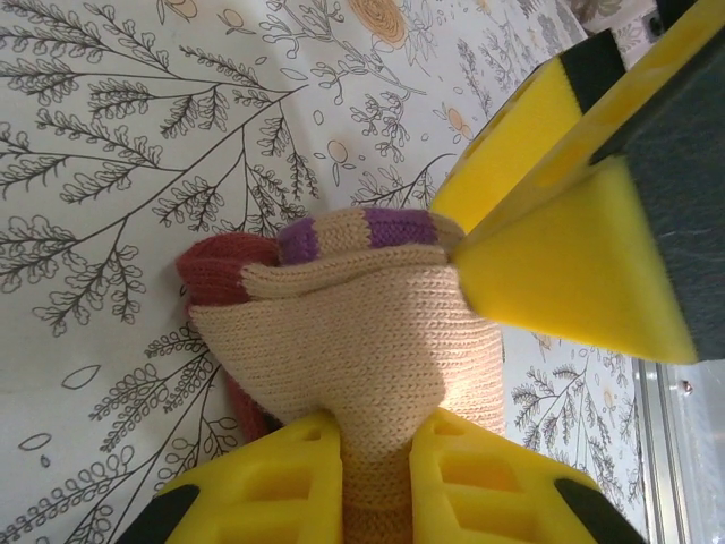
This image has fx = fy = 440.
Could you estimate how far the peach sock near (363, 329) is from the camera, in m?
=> 0.08 m from the camera.
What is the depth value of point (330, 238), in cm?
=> It's 9 cm away.
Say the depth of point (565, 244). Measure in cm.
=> It's roughly 7 cm from the lens.
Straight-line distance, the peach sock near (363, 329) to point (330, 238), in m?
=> They're about 0.02 m apart.
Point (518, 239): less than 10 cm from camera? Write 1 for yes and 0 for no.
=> 1
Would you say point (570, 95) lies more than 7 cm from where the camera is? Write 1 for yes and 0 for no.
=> 1
